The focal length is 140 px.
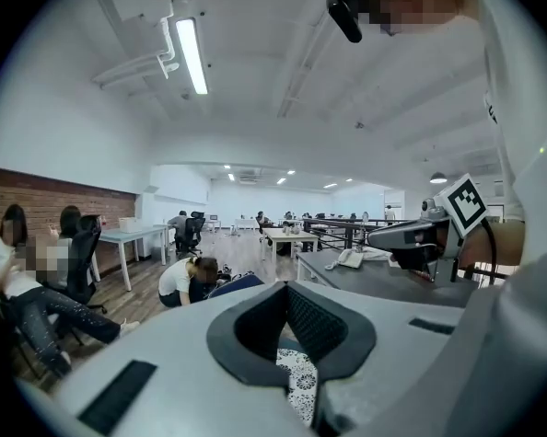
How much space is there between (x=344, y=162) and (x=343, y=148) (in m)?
0.388

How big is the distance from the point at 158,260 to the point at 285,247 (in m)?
3.048

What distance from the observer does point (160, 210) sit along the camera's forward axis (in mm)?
3289

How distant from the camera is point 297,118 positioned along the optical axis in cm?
295.5

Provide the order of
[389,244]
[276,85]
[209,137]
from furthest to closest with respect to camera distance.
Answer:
[209,137], [276,85], [389,244]

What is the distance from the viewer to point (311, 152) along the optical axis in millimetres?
3124

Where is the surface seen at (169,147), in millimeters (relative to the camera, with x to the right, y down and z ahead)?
(-2291, -1526, 2482)

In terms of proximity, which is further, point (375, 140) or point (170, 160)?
point (375, 140)

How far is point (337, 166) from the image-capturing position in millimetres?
3315

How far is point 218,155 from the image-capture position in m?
2.721

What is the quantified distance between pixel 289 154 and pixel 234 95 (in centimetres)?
174.4

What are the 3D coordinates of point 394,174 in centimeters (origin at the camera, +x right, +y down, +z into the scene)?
(422.3, -154.2, 374.4)

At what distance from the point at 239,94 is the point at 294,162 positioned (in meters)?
1.878

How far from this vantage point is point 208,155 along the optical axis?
8.784 ft

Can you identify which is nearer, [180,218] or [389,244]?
[389,244]

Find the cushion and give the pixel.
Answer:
(300,381)

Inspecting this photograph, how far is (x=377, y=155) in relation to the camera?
3.502 metres

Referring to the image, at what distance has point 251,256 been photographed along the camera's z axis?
3518mm
